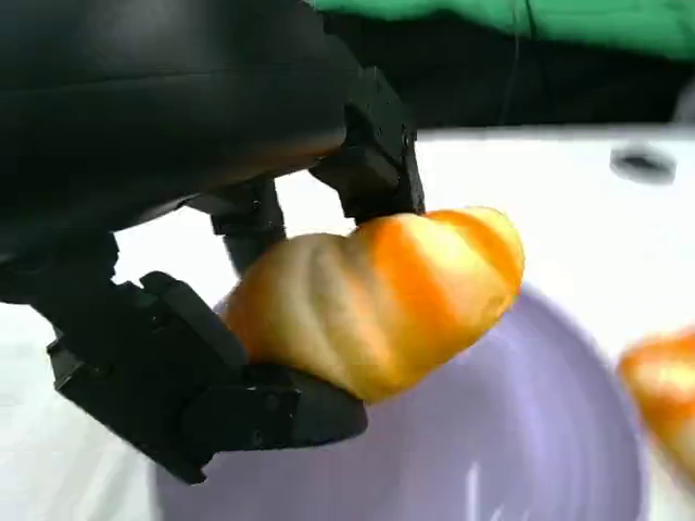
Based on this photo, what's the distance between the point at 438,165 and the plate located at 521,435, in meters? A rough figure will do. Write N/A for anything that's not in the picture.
approx. 0.29 m

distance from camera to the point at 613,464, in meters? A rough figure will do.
approx. 0.17 m

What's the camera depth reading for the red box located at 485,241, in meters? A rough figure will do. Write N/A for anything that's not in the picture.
N/A

